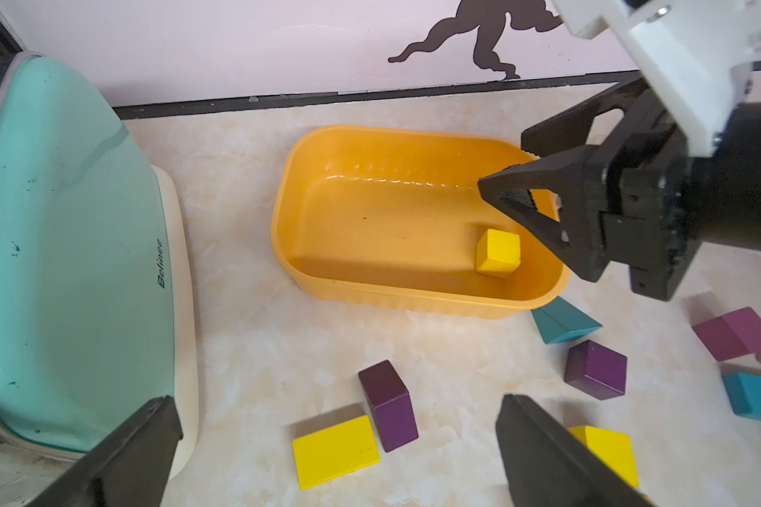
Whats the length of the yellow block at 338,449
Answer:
Roughly 6.0cm at its longest.
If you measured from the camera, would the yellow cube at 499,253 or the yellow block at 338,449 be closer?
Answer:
Going with the yellow block.
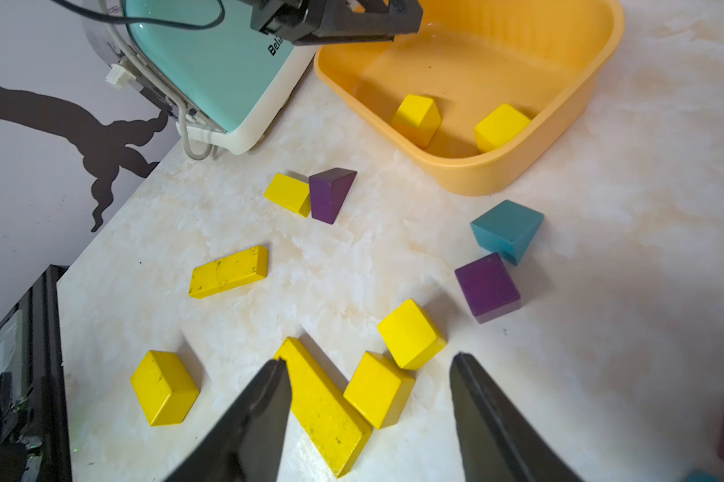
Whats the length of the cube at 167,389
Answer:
Roughly 6.5cm at its longest.
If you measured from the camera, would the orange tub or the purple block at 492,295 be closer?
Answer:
Going with the purple block.
